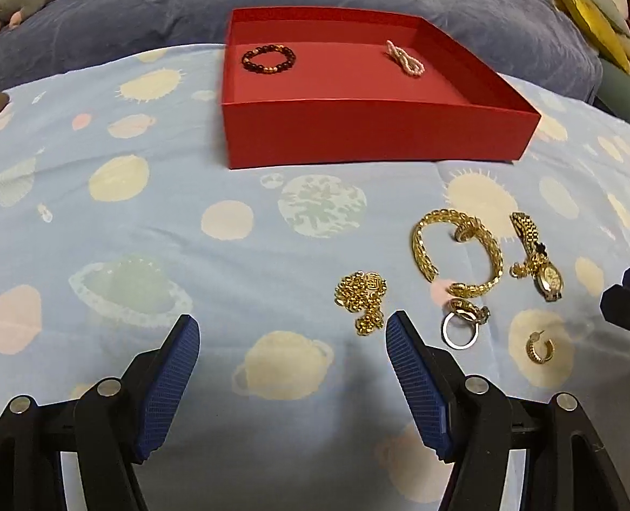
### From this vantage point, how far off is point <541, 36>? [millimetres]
696

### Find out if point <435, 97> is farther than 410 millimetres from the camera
No.

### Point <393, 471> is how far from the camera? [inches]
4.6

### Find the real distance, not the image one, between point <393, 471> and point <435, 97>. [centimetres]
31.4

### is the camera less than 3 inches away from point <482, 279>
No.

